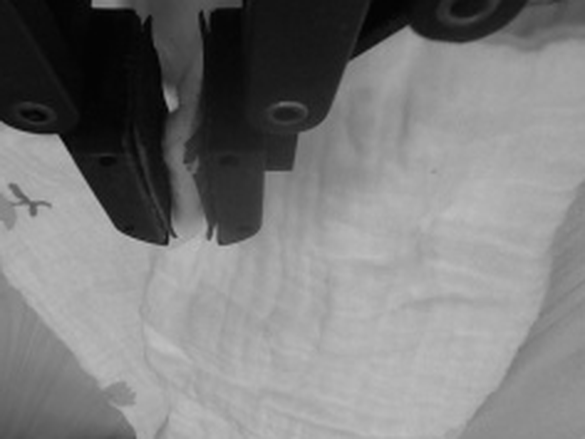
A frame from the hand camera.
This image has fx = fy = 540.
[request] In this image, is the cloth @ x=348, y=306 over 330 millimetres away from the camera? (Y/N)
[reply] N
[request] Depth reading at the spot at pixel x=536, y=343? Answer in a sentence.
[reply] The depth is 171 millimetres.
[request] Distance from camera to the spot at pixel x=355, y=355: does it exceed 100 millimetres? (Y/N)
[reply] Y
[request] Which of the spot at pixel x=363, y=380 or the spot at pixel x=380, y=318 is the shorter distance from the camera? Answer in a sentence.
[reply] Pretty sure it's the spot at pixel x=380, y=318.
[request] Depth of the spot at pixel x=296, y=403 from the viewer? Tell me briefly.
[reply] 174 millimetres from the camera.
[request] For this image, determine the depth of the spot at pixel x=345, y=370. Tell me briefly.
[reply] About 160 millimetres.
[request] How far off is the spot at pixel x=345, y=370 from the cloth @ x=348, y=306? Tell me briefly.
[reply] Roughly 34 millimetres.
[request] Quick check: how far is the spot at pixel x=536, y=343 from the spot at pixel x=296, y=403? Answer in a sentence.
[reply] My estimate is 77 millimetres.
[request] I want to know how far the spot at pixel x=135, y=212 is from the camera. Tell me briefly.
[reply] 92 millimetres from the camera.
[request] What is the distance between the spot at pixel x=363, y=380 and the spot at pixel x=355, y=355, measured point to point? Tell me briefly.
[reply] Somewhere around 13 millimetres.
